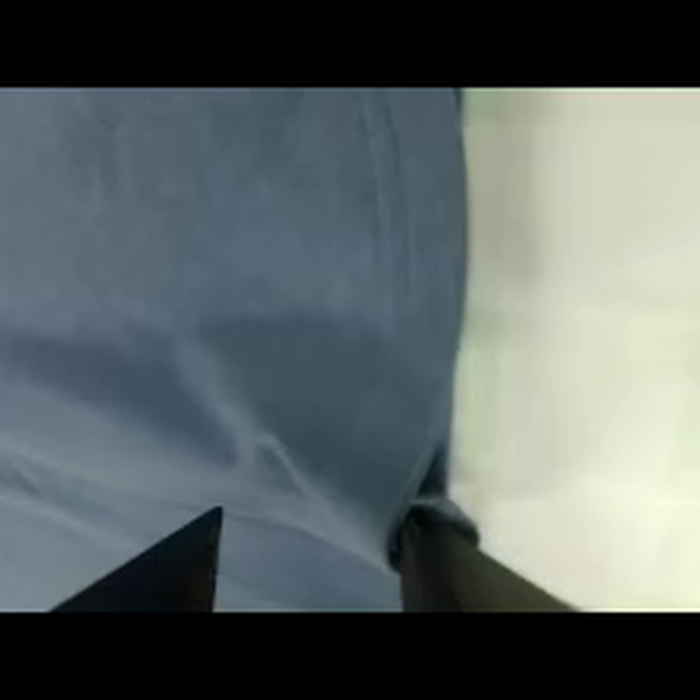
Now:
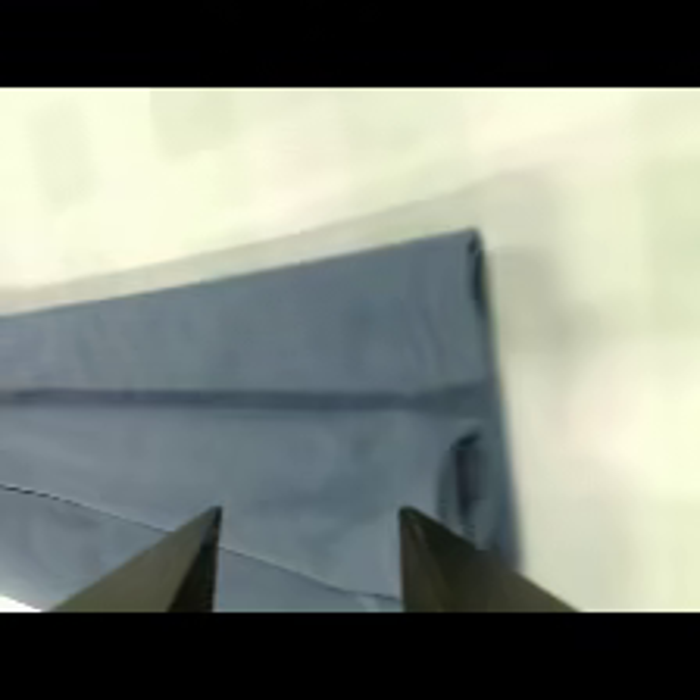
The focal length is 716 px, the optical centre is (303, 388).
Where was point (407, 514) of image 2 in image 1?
on the gripper
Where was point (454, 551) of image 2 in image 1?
on the gripper
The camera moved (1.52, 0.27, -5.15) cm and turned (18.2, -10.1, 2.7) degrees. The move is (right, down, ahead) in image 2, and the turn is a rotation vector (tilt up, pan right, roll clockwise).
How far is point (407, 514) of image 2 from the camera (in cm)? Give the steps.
Same point in image 1: it moves with the camera, so can't triangulate
Depth ~ 19.0 cm
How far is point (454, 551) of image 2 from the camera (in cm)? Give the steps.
Same point in image 1: it moves with the camera, so can't triangulate
Depth ~ 16.2 cm
